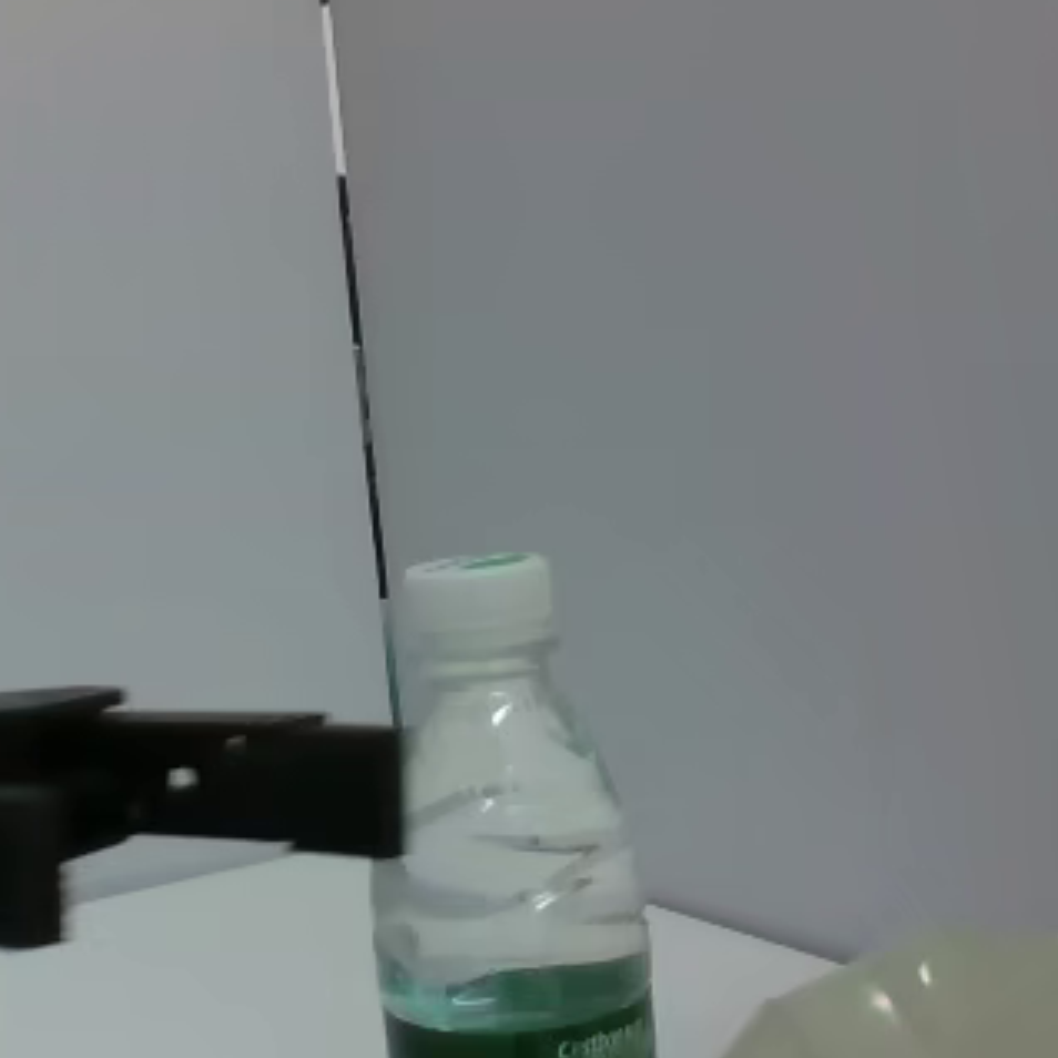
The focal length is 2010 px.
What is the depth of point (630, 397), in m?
0.747
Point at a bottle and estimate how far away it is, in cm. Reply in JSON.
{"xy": [510, 933], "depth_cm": 41.8}
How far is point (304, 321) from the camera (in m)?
0.906
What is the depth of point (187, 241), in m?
0.880
